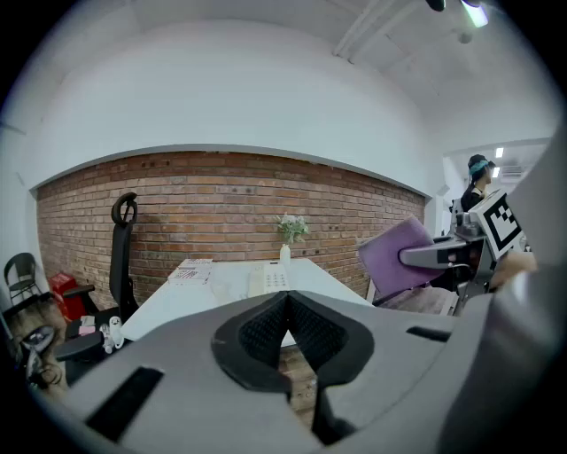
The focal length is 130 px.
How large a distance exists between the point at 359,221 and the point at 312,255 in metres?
0.531

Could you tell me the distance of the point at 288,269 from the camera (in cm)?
74.1

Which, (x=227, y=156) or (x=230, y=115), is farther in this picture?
(x=227, y=156)

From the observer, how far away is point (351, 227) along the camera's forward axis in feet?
3.470

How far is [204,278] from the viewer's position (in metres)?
0.514

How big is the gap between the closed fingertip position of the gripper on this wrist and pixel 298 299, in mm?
18

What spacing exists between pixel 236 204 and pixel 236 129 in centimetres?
43.5

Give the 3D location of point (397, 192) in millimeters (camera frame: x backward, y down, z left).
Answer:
(-1246, -382, -1288)

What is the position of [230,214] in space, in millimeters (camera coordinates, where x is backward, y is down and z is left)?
(-783, -74, 329)

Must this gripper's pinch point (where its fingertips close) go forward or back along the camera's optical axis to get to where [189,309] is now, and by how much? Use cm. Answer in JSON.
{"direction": "forward", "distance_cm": 23.4}

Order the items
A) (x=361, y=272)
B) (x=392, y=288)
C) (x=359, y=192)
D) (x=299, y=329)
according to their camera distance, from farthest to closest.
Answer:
(x=361, y=272) → (x=359, y=192) → (x=392, y=288) → (x=299, y=329)

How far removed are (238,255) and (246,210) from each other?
291mm

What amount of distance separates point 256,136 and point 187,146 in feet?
1.288

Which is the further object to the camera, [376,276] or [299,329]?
[376,276]

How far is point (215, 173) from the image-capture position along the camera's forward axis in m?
0.735

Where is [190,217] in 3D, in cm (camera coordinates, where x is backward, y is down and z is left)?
(-71.1, -5.2, 57.2)

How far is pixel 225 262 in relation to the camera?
779mm

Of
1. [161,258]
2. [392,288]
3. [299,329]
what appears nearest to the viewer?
[299,329]

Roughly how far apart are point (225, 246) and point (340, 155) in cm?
96.9

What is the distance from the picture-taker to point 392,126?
974 mm

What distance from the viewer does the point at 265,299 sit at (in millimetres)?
91

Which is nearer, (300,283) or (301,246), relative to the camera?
(300,283)

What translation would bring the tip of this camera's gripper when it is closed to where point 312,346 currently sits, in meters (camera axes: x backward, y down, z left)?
(0.042, 0.024, -0.010)

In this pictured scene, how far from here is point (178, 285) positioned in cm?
45.8

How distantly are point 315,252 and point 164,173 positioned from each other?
3.814ft

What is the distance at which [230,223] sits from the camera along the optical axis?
78.7 centimetres

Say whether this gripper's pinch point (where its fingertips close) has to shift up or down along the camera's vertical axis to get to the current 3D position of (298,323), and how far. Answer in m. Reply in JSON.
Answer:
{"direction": "down", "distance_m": 0.019}
